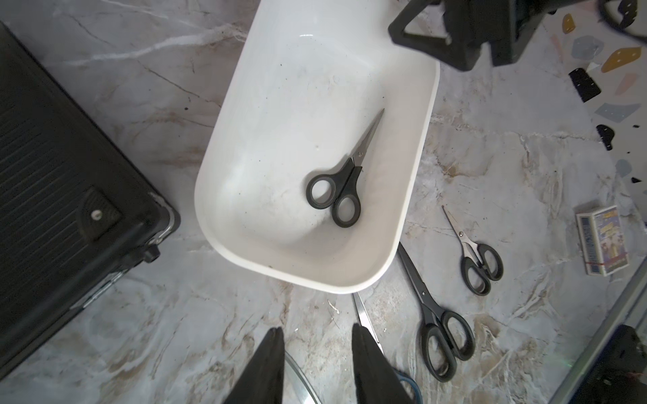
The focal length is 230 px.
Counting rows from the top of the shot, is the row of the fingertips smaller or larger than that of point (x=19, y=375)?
smaller
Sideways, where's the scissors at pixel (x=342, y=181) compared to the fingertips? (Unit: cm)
2.4 right
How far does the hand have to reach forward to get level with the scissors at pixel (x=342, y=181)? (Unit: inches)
6.5
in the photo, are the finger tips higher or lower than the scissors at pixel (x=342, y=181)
lower
